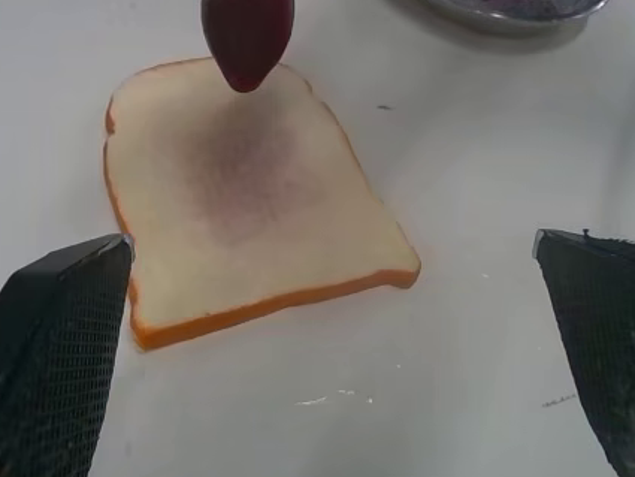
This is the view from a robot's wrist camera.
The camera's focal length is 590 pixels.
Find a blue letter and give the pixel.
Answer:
Not in view
Estimate depth: the bread slice at pixel (251, 196). Answer in cm.
Answer:
23.4 centimeters
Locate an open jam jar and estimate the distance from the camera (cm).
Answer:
Not visible
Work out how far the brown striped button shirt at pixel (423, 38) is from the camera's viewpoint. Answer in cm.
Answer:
Can't see any brown striped button shirt
